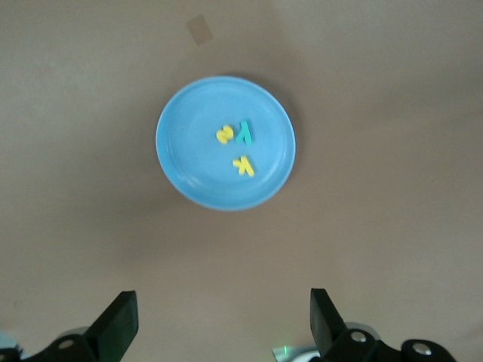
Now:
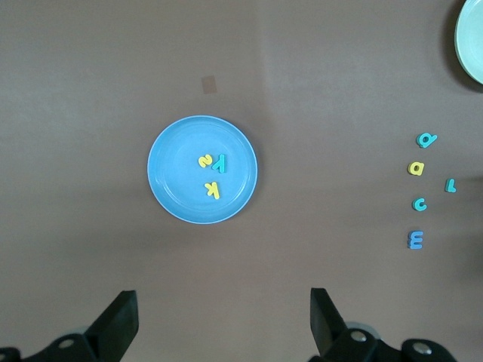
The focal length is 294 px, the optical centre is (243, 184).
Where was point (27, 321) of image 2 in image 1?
hidden
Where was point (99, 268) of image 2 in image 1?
[150, 268]
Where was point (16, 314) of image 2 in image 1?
[94, 315]
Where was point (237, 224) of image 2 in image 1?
[283, 196]
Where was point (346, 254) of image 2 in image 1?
[426, 202]
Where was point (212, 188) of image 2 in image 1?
[243, 165]
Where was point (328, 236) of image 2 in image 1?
[401, 186]
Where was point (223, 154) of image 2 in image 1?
[245, 120]
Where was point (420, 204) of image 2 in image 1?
out of view
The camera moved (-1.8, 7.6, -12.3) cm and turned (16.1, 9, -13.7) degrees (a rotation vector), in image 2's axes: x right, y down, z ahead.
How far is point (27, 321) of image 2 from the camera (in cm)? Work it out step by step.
Match in image 1: hidden, so can't triangulate
Estimated depth ≈ 60.1 cm
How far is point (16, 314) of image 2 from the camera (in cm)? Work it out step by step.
Match in image 1: (94, 315)
Lens distortion: small
Without the rotation = (94, 315) rotated by (-16.1, -9, 13.7) degrees = (-54, 394)
Disparity in y = 394 − 314 = 80 px
Pixels from centre = 394 − 184 = 210 px
Depth = (focal length × move down − pixels from centre × move ahead) ÷ disparity = (294 × 7.6 − 210 × (-12.3)) ÷ 80 = (2234.4 − (-2583)) ÷ 80 = 4817.4 ÷ 80 = 60.2 cm
